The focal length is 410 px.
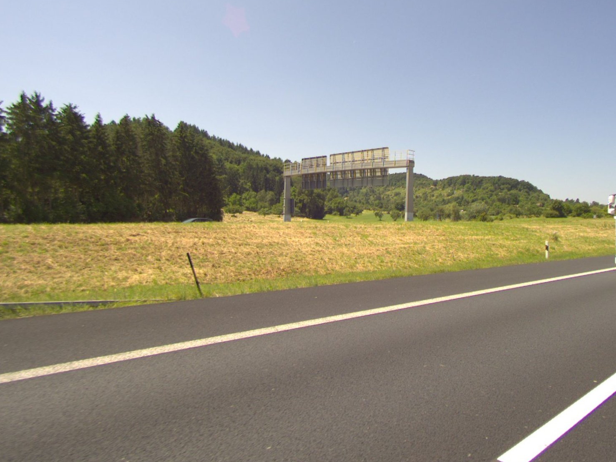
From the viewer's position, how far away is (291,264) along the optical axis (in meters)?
15.5

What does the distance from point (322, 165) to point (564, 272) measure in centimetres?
3976

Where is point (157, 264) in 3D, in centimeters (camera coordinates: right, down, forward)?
(-457, 100, 1284)

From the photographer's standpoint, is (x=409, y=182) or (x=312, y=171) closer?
(x=409, y=182)

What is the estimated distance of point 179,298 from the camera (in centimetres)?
901

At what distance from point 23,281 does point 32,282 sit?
0.27 m

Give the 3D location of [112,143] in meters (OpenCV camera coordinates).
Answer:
(-31.89, -13.73, 68.91)

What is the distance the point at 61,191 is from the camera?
66.9 m

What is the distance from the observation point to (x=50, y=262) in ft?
38.0

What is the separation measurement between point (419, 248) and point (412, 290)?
11.9 meters

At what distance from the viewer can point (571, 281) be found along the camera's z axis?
454 inches

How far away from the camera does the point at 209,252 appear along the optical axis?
14829 millimetres

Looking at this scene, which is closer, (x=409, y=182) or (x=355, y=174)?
(x=409, y=182)

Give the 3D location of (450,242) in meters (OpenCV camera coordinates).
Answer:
(8.59, 0.64, 24.53)

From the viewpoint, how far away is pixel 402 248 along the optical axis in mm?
20646

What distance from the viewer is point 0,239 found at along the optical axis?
12387 millimetres

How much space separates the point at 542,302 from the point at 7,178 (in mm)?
60442

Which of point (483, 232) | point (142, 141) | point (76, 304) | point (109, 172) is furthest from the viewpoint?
point (142, 141)

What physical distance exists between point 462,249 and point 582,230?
31.2 metres

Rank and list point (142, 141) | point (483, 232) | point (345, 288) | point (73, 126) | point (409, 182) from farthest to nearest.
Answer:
point (142, 141) → point (73, 126) → point (409, 182) → point (483, 232) → point (345, 288)

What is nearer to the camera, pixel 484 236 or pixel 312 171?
pixel 484 236

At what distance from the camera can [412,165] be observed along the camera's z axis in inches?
1642

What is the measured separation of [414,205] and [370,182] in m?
6.58
